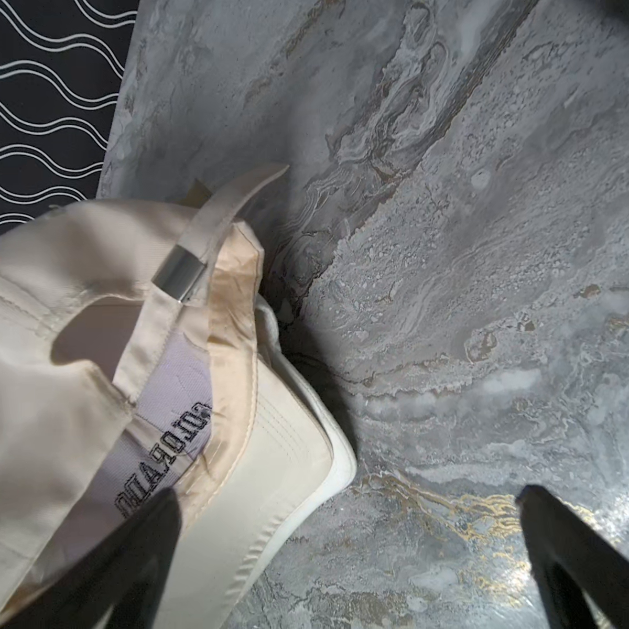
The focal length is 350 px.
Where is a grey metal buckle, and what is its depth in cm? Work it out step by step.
Location: (176, 278)
Edges: (167, 294), (193, 254)
Span in the image = sqrt((193 - 167)**2 + (294 - 254)**2) = 48 px
True span ~ 2.2 cm
Distance = focal length * true span / span in the image = 350 * 2.2 / 48 = 16.0 cm
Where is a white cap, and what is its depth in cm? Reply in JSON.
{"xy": [75, 385], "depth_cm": 17.0}
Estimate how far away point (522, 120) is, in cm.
19.8
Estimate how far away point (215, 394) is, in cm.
23.4
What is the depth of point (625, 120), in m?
0.174
